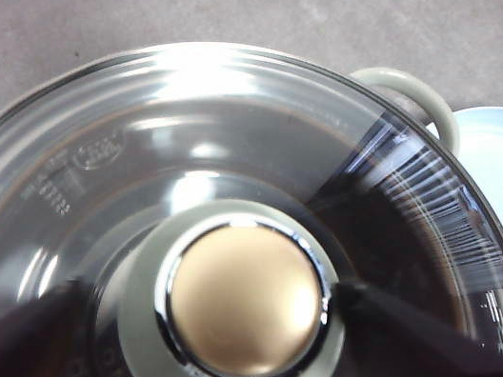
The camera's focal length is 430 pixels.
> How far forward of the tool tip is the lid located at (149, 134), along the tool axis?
9.3 cm
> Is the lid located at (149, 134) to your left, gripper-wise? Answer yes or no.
yes
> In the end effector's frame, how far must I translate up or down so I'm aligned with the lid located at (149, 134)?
up 2.9 cm
